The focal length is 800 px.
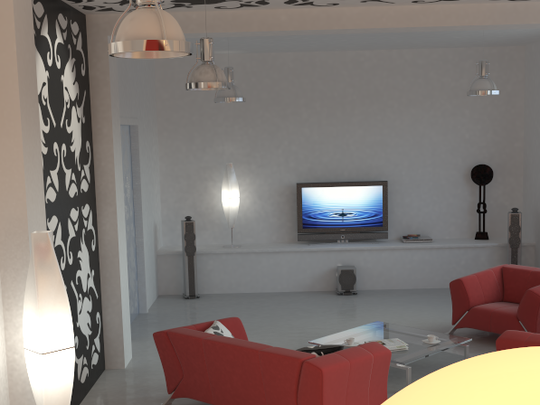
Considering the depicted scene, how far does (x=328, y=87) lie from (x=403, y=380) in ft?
18.9

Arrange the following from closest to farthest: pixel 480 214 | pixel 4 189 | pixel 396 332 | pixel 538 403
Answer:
pixel 538 403, pixel 4 189, pixel 396 332, pixel 480 214

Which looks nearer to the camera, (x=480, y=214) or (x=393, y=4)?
(x=393, y=4)

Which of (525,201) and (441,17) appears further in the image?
(525,201)

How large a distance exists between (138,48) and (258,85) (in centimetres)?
870

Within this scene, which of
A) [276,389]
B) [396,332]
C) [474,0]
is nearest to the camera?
[276,389]

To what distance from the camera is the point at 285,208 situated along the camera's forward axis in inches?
482

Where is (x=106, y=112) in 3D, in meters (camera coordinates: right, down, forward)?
(-1.59, -0.87, 7.85)

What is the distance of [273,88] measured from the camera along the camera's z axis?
1208 cm

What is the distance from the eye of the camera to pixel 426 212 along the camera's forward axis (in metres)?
12.2

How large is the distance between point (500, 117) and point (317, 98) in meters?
2.75

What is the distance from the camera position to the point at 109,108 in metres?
7.84

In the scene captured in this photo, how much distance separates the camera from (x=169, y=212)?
12.3 m

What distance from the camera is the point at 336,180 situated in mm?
12188

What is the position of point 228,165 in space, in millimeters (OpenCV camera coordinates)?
(-612, -536, 11839)

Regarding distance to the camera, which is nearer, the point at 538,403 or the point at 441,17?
the point at 538,403

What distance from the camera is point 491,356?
2.18 metres

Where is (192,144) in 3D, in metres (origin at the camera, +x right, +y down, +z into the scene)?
(-1.17, -0.88, 12.16)

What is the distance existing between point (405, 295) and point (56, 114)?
6.27m

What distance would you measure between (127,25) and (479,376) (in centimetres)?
222

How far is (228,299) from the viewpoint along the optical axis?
37.1 feet

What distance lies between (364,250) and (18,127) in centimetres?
733

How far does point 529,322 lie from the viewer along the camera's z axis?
26.7 ft
